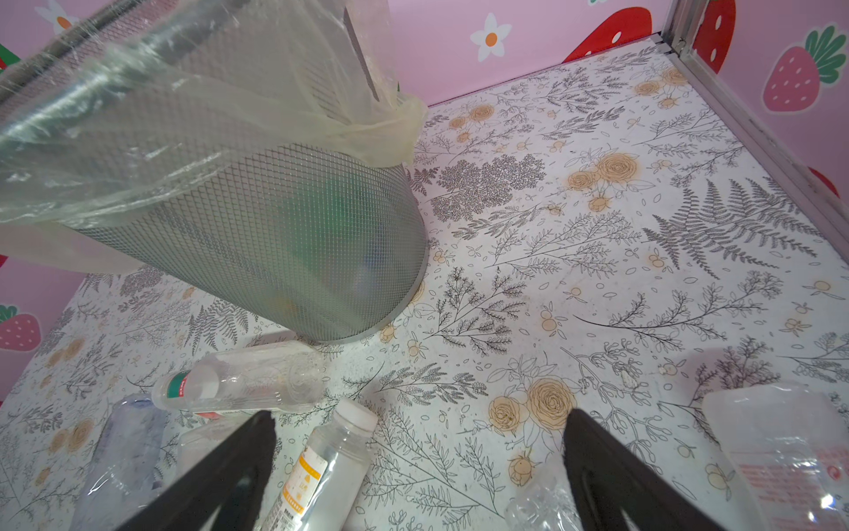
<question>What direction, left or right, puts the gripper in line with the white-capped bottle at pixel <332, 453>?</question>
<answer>left</answer>
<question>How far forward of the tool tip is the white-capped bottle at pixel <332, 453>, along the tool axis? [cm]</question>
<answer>9.0cm</answer>
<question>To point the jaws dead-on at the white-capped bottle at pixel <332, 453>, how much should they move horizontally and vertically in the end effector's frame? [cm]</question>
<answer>7.3cm left and 15.4cm down</answer>
